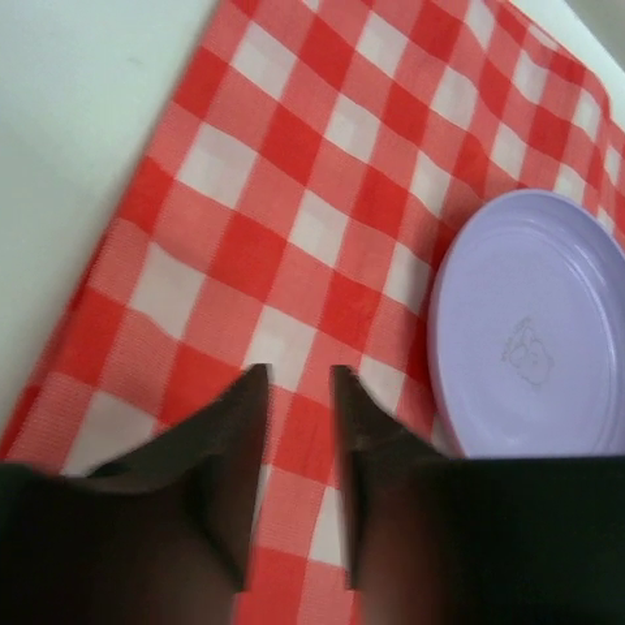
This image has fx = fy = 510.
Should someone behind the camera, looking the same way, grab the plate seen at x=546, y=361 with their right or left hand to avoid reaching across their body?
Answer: right
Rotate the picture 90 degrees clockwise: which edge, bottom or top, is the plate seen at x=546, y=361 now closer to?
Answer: bottom
